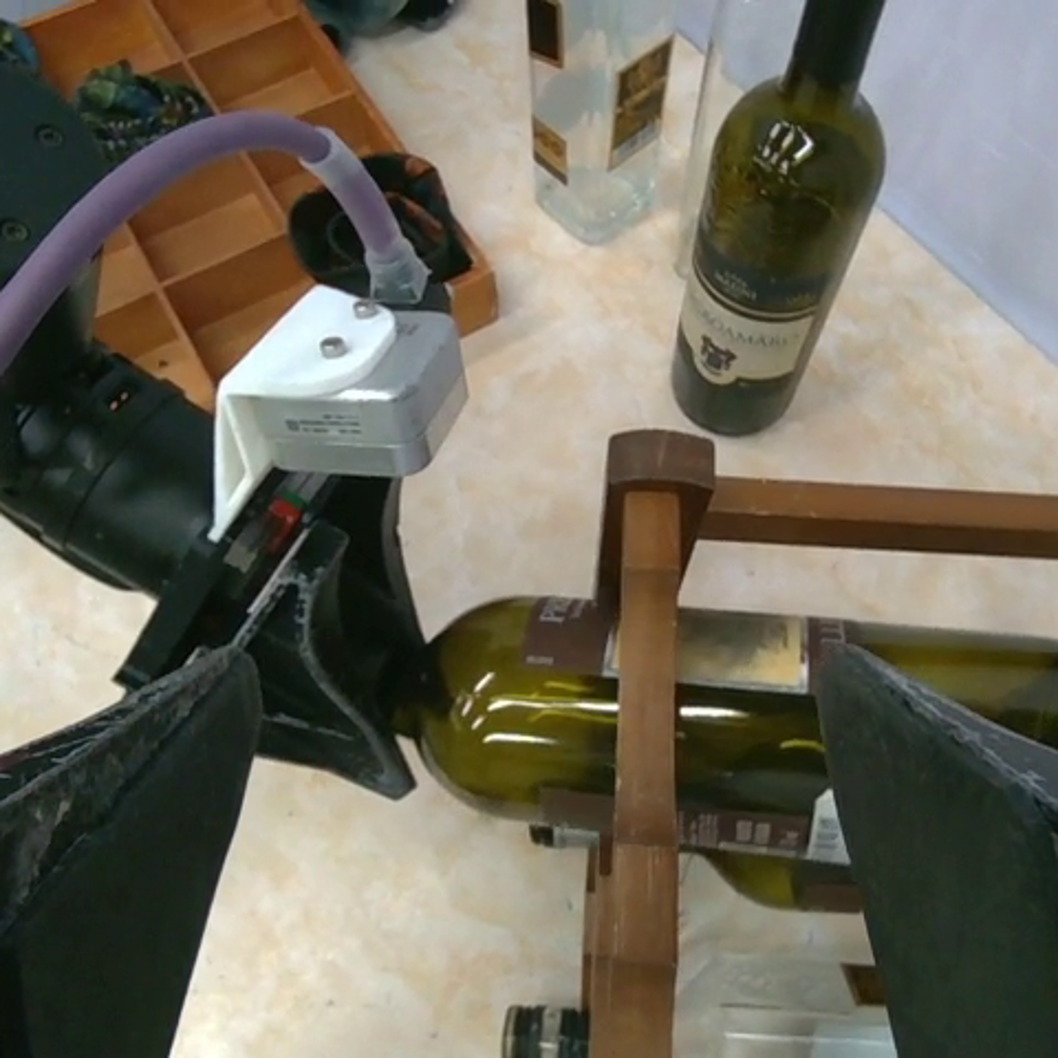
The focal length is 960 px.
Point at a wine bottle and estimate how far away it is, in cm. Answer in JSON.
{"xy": [801, 153], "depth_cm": 38.9}
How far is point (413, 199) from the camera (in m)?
0.552
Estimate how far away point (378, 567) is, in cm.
29.9
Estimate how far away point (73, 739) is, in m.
0.102
